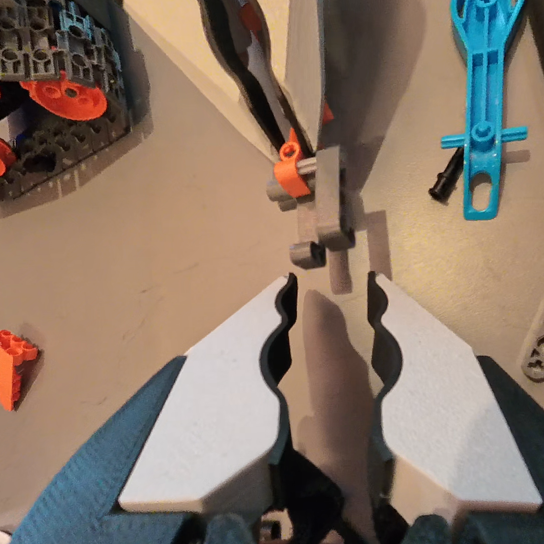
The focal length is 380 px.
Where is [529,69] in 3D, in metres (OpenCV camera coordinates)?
(0.097, -0.074, 0.139)

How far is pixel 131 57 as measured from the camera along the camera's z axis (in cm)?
24.6

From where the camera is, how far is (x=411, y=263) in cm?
14.5

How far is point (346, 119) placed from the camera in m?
0.172

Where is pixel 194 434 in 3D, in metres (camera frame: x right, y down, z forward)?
(-0.014, 0.032, 0.074)

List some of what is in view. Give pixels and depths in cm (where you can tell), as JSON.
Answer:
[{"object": "grey table", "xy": [181, 281], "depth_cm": 19.9}, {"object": "small grey-and-orange assembly", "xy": [315, 197]}]

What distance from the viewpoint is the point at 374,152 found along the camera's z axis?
16.3 cm

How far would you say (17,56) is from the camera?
0.659 ft

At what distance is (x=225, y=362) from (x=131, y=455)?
0.028 m

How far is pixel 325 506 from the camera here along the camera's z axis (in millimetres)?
136

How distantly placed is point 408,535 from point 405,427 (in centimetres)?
2.1

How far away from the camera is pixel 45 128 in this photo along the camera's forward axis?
261mm

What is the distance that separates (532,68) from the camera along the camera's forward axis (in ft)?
0.454
